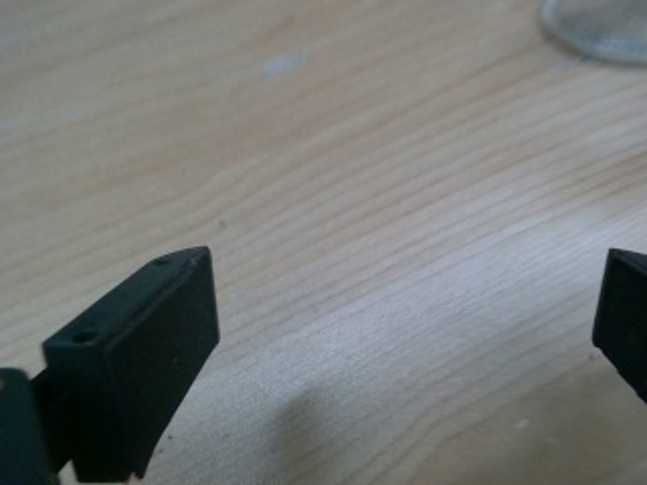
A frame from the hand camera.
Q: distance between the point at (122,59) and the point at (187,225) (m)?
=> Somewhere around 0.140 meters.
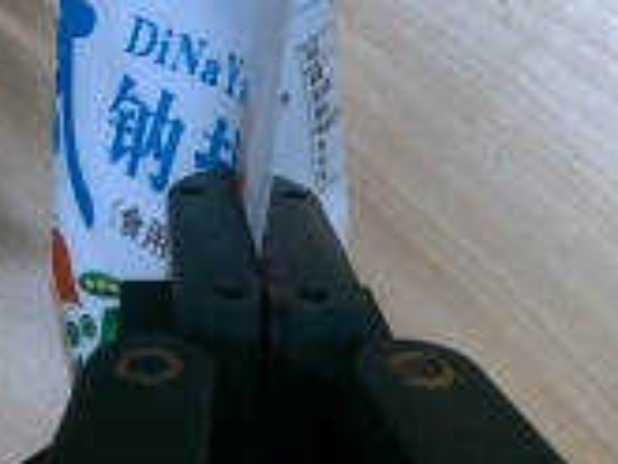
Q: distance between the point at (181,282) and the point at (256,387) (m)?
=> Somewhere around 0.013 meters.
